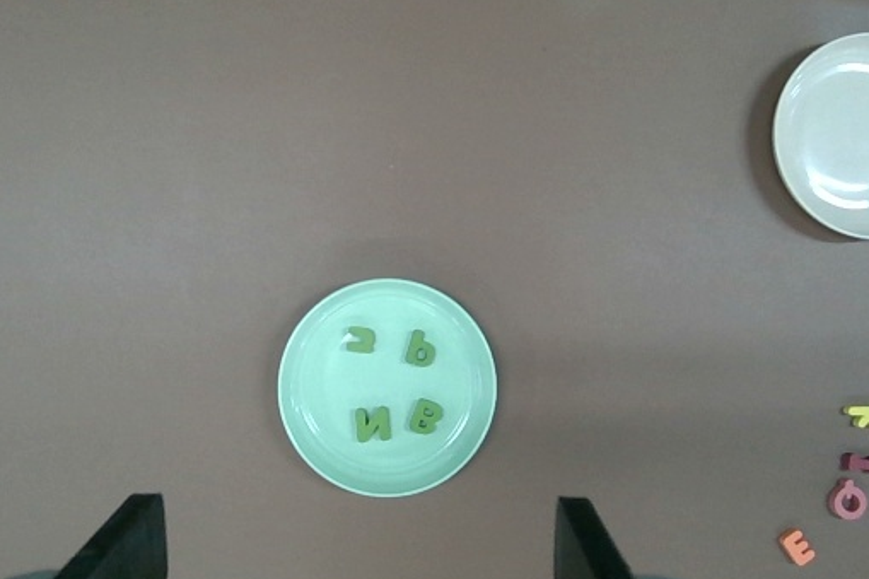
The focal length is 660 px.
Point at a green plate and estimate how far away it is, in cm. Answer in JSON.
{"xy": [320, 424], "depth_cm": 62.1}
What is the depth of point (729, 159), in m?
0.650
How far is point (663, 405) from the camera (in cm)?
64.3
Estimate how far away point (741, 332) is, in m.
0.648
